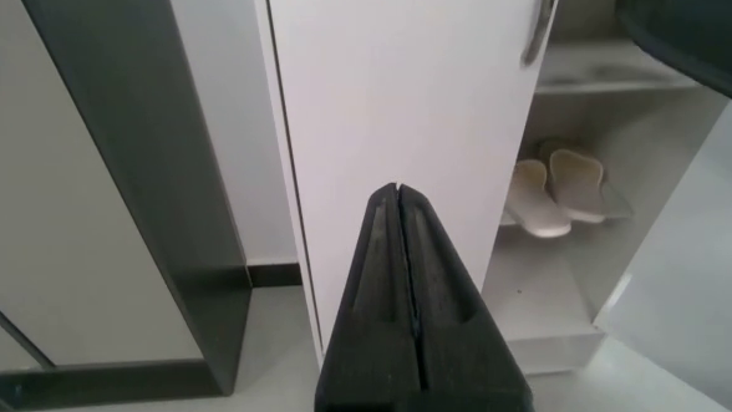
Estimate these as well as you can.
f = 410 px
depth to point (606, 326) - 61.3cm.
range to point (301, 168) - 40.6cm.
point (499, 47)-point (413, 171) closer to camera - Point (499, 47).
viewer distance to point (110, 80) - 39.0cm.
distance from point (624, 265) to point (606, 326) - 11.6cm.
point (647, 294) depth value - 54.5cm.
